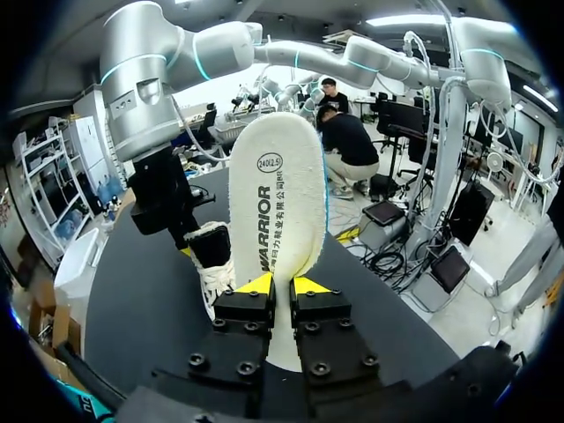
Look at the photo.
**Which of the spot at 385,332 and the spot at 381,353 is the camera farther from?**
the spot at 385,332

**Please tell me the depth of the shoe at 214,265 as seen from the camera.**
26.0 cm

**please estimate depth for the spot at 339,210**
178.1 cm

**what's the real distance the spot at 385,332 to the shoe at 214,265**
29.0 cm

**Checking: how far is the spot at 204,108 from my camera right now?**
388.0 cm

**What distance is there between the spot at 204,108 and the spot at 370,228?**
458.6 cm

**the spot at 398,181 further from lens than the spot at 248,337
Return a boolean.**
true

**how far away is the spot at 381,353 from the spot at 398,181**
241.4 cm

